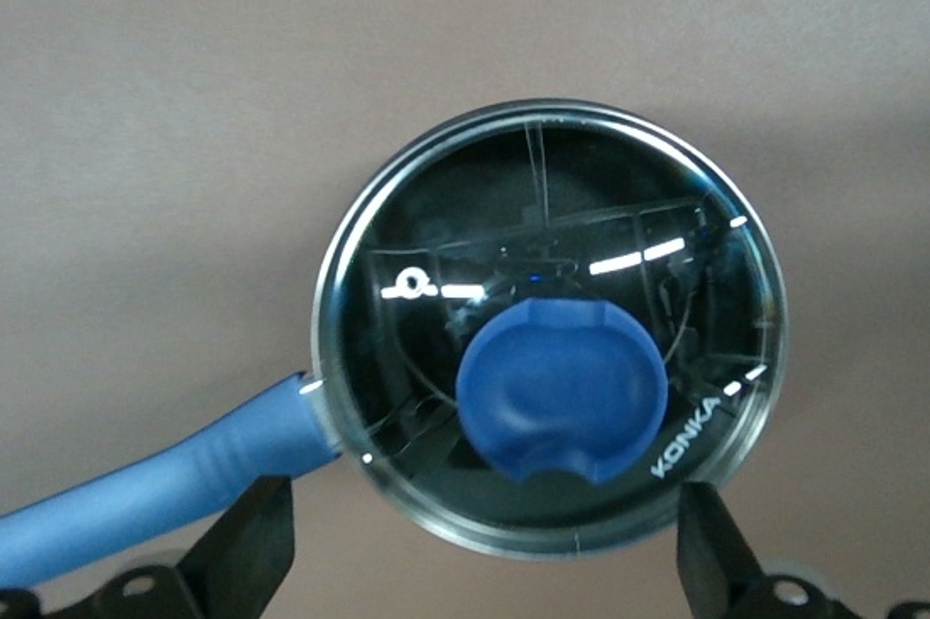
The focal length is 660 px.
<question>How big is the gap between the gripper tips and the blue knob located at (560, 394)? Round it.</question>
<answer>4 cm</answer>
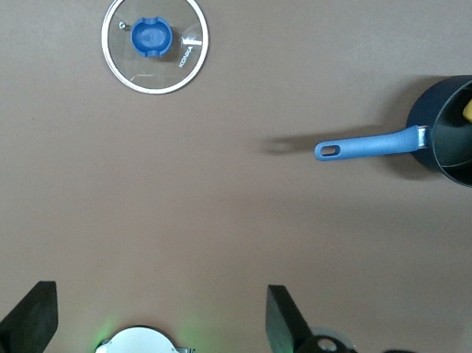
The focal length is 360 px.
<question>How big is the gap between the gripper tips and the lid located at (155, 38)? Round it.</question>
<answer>45 cm</answer>
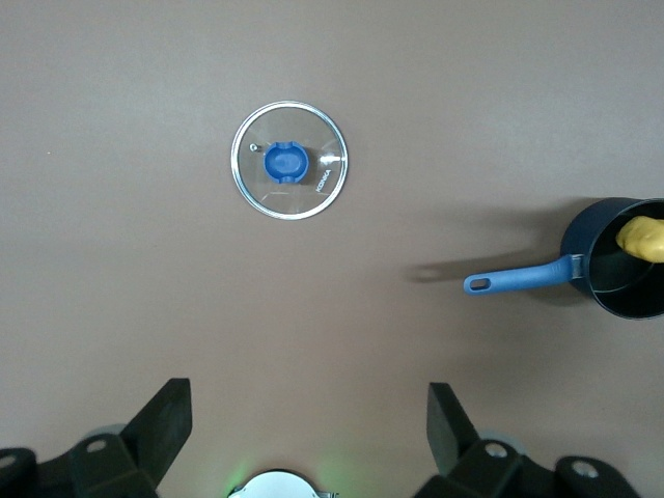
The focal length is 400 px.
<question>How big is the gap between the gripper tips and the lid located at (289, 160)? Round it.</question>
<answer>43 cm</answer>
